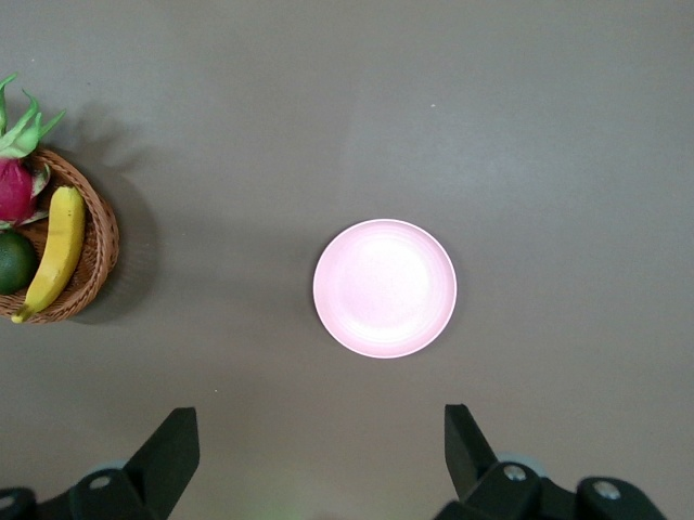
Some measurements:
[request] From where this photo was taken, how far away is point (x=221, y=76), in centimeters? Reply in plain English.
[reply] Point (x=221, y=76) appears at a camera distance of 57.4cm.
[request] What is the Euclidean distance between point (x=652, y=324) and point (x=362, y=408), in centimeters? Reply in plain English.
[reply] Point (x=652, y=324) and point (x=362, y=408) are 42.9cm apart.
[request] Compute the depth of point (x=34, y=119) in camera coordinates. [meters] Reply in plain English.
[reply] Point (x=34, y=119) sits 0.604m from the camera.
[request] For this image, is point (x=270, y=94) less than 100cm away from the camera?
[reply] Yes
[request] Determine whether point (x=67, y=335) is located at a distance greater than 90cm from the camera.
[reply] No
